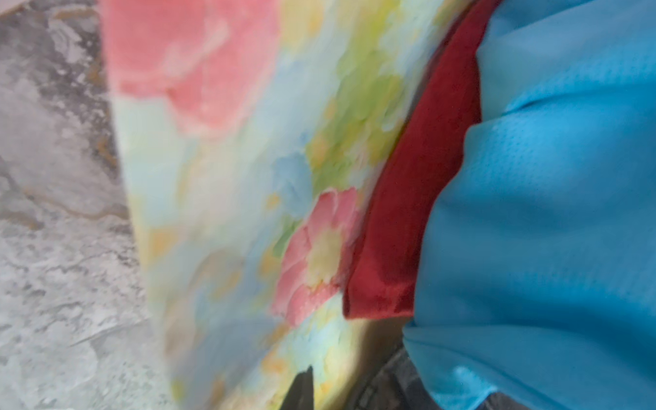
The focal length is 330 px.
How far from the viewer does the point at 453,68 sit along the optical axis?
0.11 m

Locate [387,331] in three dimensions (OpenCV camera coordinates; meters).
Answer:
(0.027, 0.052, 0.145)

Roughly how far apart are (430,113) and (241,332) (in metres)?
0.09

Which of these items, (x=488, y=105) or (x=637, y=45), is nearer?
(x=637, y=45)

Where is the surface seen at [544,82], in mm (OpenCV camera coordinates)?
(52, -27, 75)

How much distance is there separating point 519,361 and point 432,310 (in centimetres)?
3.0

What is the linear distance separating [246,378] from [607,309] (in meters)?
0.09

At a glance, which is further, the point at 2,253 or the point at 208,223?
the point at 2,253

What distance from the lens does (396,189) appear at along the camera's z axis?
0.404 ft

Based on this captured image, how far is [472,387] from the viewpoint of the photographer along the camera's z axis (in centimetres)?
8.4

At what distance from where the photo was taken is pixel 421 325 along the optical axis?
10.3 cm

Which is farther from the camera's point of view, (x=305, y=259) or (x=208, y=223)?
(x=305, y=259)

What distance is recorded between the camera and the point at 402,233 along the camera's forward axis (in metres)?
0.12

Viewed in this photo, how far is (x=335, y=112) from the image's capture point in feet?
0.26

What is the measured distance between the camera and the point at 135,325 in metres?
0.11

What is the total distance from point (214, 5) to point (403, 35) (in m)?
0.06

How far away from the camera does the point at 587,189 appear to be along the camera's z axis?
0.07 meters

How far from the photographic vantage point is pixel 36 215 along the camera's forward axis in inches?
3.93

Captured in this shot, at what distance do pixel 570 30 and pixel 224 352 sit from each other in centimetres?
11.9

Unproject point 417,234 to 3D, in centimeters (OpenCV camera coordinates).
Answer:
(3.4, 1.0, 12.4)
